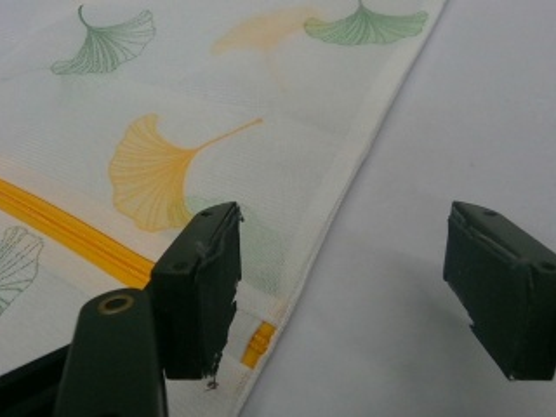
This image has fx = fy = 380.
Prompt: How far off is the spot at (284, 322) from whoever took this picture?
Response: 4.5 in

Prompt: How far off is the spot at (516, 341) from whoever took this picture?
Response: 2.6 in

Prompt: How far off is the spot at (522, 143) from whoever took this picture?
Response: 5.2 in

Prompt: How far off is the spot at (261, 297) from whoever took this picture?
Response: 4.7 in

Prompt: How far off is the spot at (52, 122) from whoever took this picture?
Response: 6.8 in

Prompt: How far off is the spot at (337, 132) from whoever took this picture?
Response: 5.7 in

